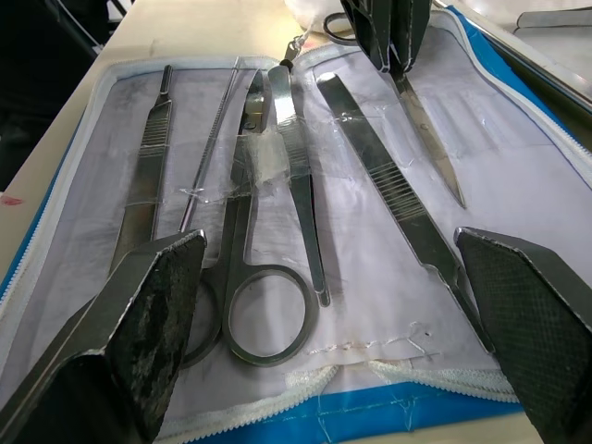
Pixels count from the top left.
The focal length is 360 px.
At what distance from the camera does pixel column 341, row 184 appear? Roughly is fine.
Answer: 12 cm
At what distance from the camera does pixel column 363, row 376 appear? Roughly is fine.
Answer: 8 cm
At what distance from the camera does pixel column 410, row 417 appear? Roughly is fine.
Answer: 8 cm
At what distance from the camera does pixel column 218, row 110 appear? Roughly is fine.
Answer: 15 cm
